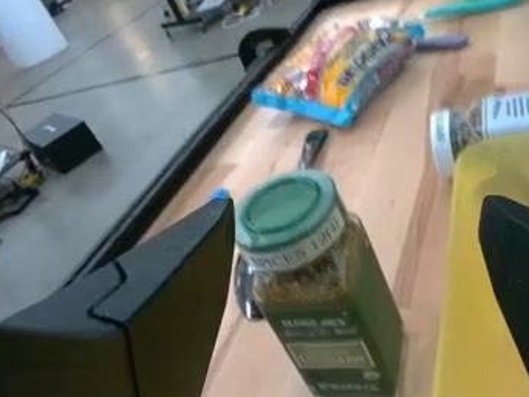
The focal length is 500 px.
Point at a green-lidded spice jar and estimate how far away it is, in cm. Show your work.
Position in the image: (324, 295)
Opposite edges: (264, 318), (380, 269)
Size in the image = √((380 - 264)² + (318 - 269)²) = 126 px
True size ≈ 5.3 cm
Distance = focal length × true size / size in the image = 500 × 5.3 / 126 = 21.0 cm
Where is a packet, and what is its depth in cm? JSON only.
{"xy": [333, 76], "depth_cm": 45.5}
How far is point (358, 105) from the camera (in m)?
0.45
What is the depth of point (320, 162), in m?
0.42
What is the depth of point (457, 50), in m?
0.50
